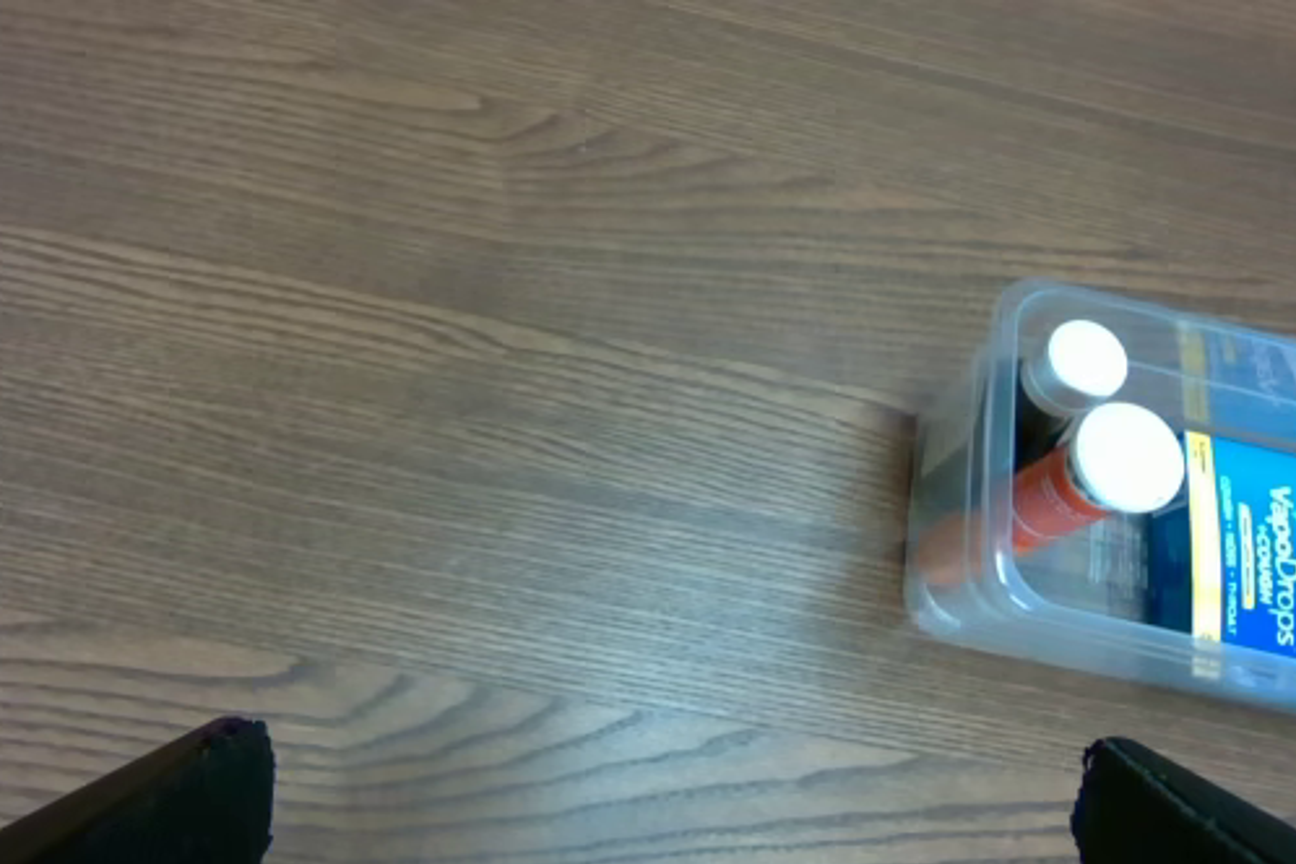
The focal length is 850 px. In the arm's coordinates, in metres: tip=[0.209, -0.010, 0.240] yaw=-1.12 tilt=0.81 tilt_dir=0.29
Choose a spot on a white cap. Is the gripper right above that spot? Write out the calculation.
White cap: pixel (1122, 451)
Going straight down, the gripper lands at: (555, 770)
Error right in the image ≈ 0.157 m
Error up in the image ≈ 0.093 m
Image right, in the arm's axes = (cos(yaw), sin(yaw)) = (cos(-1.12), sin(-1.12)) = (0.436, -0.900)
Image up, in the arm's axes = (-sin(yaw), cos(yaw)) = (0.900, 0.436)
Move = error right × image right + error up × image up = 0.157 × (0.436, -0.900) + 0.093 × (0.900, 0.436) = (0.152, -0.101) m
Goal = tip + move = (0.209, -0.010) + (0.152, -0.101) = (0.361, -0.111) m
Length of the move = √(0.152² + (-0.101)²) = 0.182 m
Lined up (within 0.02 m)? 0.182 ≥ 0.02, so no
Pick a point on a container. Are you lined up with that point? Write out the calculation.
Container: pixel (1047, 607)
Going straight down, the gripper lands at: (555, 770)
Error right in the image ≈ 0.152 m
Error up in the image ≈ 0.052 m
Image right, in the arm's axes = (cos(yaw), sin(yaw)) = (cos(-1.12), sin(-1.12)) = (0.436, -0.900)
Image up, in the arm's axes = (-sin(yaw), cos(yaw)) = (0.900, 0.436)
Move = error right × image right + error up × image up = 0.152 × (0.436, -0.900) + 0.052 × (0.900, 0.436) = (0.113, -0.114) m
Goal = tip + move = (0.209, -0.010) + (0.113, -0.114) = (0.322, -0.124) m
Length of the move = √(0.113² + (-0.114)²) = 0.161 m
Lined up (within 0.02 m)? 0.161 ≥ 0.02, so no
